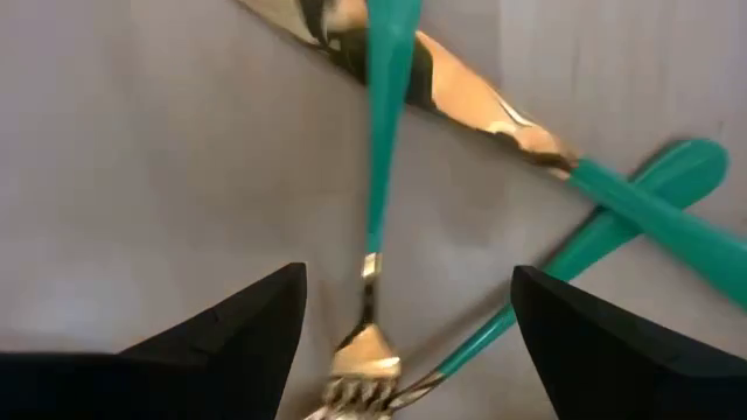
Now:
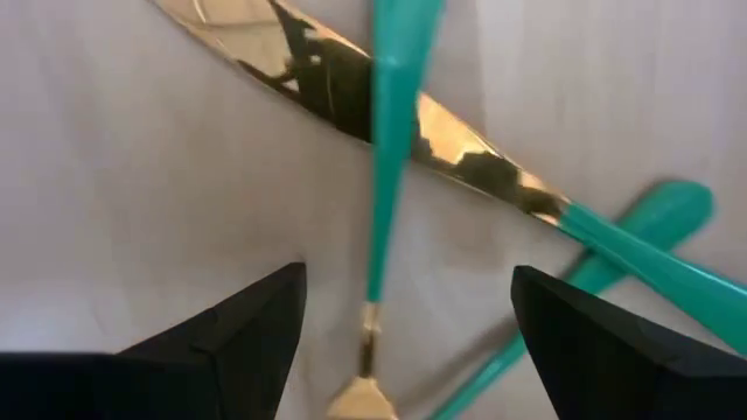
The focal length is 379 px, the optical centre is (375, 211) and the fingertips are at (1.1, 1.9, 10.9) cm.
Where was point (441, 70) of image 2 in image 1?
[459, 20]
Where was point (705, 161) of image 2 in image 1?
[722, 120]
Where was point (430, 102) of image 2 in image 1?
[447, 57]
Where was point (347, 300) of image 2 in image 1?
[349, 248]
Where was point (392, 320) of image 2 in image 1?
[393, 262]
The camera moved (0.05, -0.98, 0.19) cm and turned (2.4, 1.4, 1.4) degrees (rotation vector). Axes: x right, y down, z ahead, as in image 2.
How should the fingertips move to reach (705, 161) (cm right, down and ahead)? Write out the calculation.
In image 1: (722, 120)
Lens distortion: small
Without the rotation = (722, 120) rotated by (-2.4, -1.4, -1.4) degrees = (700, 130)
Disparity in y = 130 - 161 = -31 px
Pixels from centre = 130 - 211 = -81 px
Depth = (focal length · move down - pixels from centre · move ahead) / disparity = (379 · (-0.98) - (-81) · 0.19) / (-31) = (-371.42 - (-15.39)) / (-31) = -356.03 / (-31) = 11.5 cm
Right of the camera ≈ 10.2 cm
Down from the camera ≈ -1.5 cm
From the fingertips = (right, down, depth) - fingertips = (10.2, -1.5, 11.5) - (1.1, 1.9, 10.9) = (9.1, -3.4, 0.6) cm
Would closing now pinch that exact spot? no
